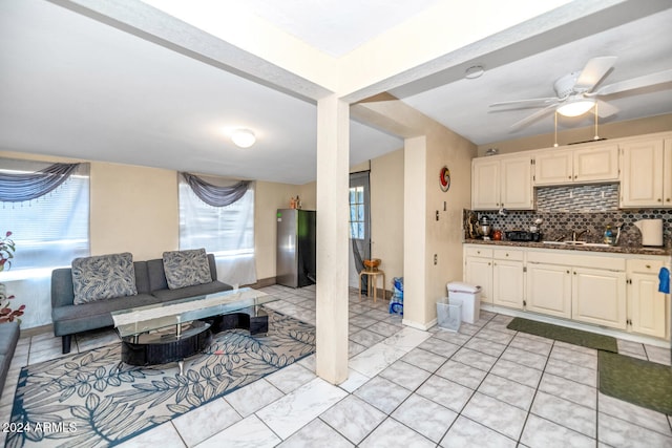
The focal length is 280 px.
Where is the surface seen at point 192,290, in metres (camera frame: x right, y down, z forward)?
(-1.91, 0.88, 3.77)

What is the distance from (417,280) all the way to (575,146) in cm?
253

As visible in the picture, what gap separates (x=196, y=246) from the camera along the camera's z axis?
456 centimetres

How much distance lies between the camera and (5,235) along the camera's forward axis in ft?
9.98

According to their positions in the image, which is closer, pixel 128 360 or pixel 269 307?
pixel 128 360

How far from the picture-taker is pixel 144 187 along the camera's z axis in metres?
4.03

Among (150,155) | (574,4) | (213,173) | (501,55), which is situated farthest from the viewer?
(213,173)

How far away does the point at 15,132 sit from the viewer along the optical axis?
2.71 metres

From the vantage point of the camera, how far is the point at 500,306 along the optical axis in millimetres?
3818

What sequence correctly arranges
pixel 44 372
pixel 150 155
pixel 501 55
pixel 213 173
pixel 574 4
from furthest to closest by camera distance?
pixel 213 173
pixel 150 155
pixel 44 372
pixel 501 55
pixel 574 4

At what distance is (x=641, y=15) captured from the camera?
5.37 feet

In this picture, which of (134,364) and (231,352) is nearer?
(134,364)

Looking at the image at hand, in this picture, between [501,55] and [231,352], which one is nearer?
[501,55]

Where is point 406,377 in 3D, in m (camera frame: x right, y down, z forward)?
(0.58, 1.26, 2.33)

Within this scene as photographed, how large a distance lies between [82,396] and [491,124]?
4.71 m

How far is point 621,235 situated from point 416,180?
2.56 metres

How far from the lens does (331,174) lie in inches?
85.4

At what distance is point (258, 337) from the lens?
3.11m

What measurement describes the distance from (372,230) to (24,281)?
445cm

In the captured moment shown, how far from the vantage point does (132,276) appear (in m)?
3.61

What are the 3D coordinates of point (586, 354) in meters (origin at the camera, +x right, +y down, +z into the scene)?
(2.39, 1.24, 2.70)

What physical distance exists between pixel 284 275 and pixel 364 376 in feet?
11.0

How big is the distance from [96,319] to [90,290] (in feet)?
1.71
